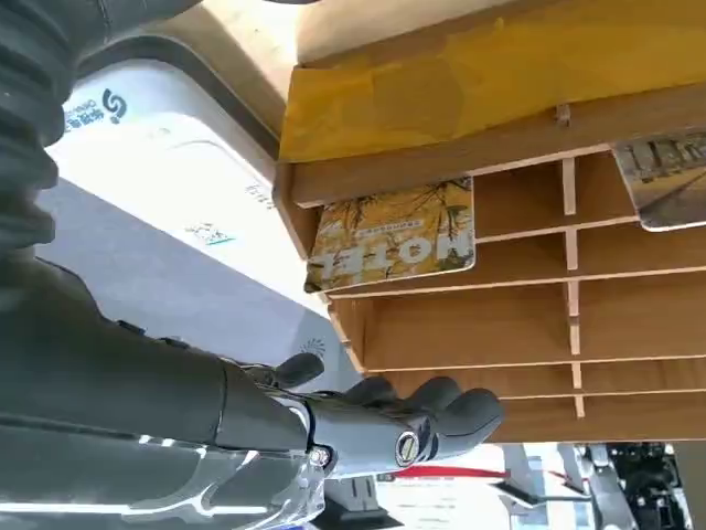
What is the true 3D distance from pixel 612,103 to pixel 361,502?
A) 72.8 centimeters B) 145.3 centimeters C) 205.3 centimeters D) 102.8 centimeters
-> B) 145.3 centimeters
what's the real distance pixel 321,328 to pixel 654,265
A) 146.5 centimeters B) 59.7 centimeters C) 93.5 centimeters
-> A) 146.5 centimeters
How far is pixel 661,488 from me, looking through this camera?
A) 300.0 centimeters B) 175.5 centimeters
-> B) 175.5 centimeters
